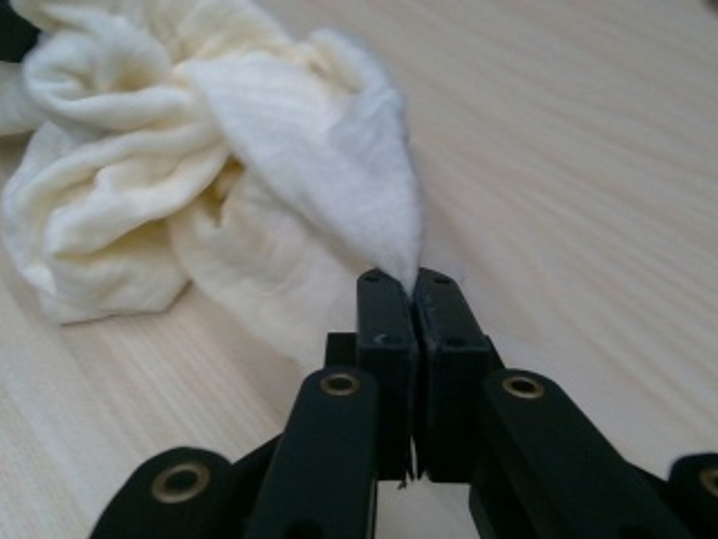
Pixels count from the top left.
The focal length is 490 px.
| sensor-to-cloth at (216, 169) distance | 14.3 cm |
| true distance the surface at (214, 185) to the surface at (196, 320) | 4.5 cm |
| estimated 3D distance, the surface at (528, 95) to the cloth at (216, 169) | 16.4 cm |
| distance from camera to the surface at (196, 320) | 16.2 cm |
| the surface at (440, 391) distance from lens | 7.5 cm |
| depth of the surface at (360, 23) | 26.0 cm |
